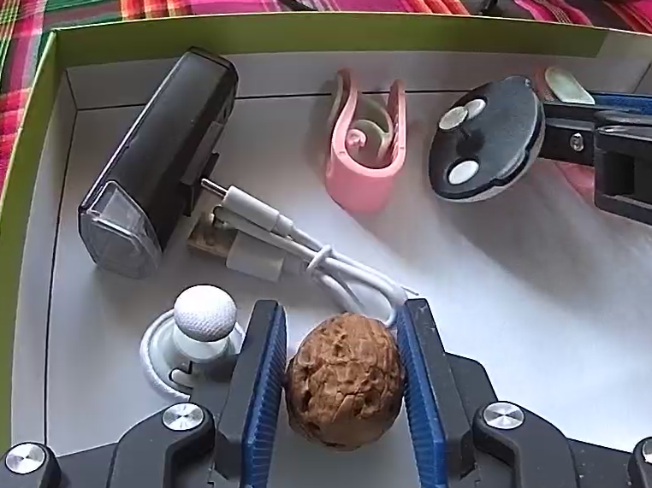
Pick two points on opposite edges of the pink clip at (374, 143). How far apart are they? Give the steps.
Actual span ≈ 2.2 cm
Edges: (330, 139), (405, 146)
Apparent span = √((405 - 330)² + (146 - 139)²) = 75 px
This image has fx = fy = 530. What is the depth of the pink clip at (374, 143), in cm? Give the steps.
Depth = focal length × actual span / apparent span = 530 × 2.2 / 75 = 15.5 cm
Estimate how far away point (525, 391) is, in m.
0.13
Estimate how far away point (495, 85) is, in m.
0.15
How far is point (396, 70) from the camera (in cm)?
18.1
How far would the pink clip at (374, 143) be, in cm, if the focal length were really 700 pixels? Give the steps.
Depth = focal length × actual span / apparent span = 700 × 2.2 / 75 = 20.5 cm
